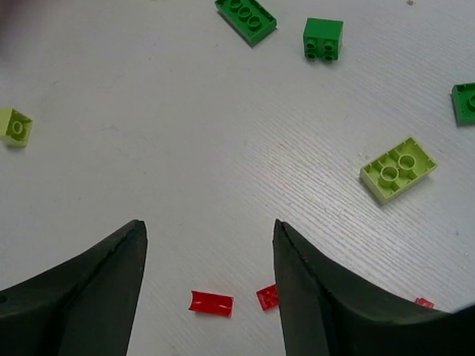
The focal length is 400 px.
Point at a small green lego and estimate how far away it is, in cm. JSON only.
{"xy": [392, 174], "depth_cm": 31.8}
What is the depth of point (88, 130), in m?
0.416
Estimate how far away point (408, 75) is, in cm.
35.1
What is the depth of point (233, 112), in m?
0.381
